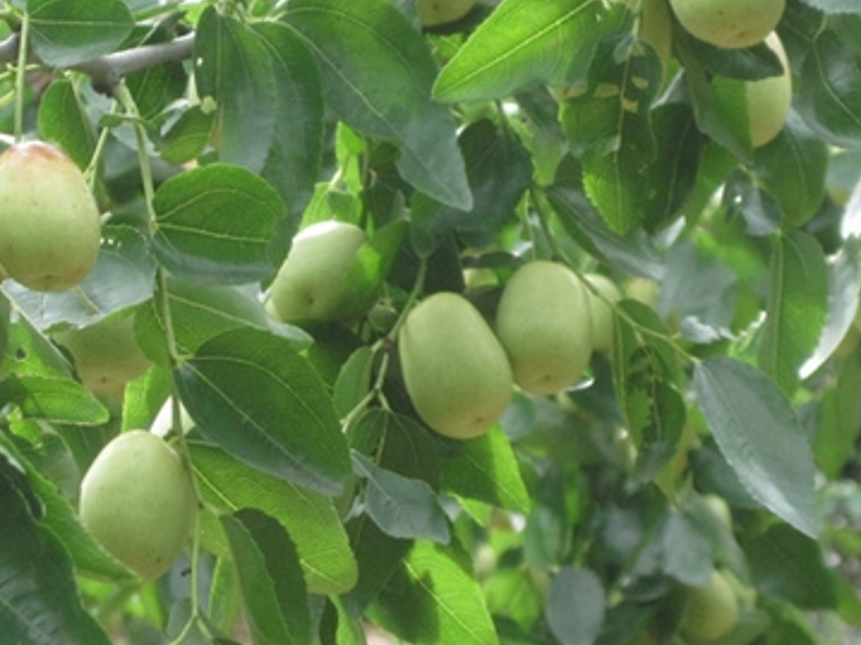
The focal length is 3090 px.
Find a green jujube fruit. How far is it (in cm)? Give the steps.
Pixel: (454, 368)
Endpoints: (430, 296), (478, 435)
Apparent size = sqrt((478 - 430)^2 + (435 - 296)^2) = 147 px
Real size ≈ 3.4 cm
Distance from the camera = focal length * real size / apparent size = 3090 * 3.4 / 147 = 71.5 cm
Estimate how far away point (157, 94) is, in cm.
73.7
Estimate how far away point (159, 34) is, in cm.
74.0
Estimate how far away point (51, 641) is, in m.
0.564
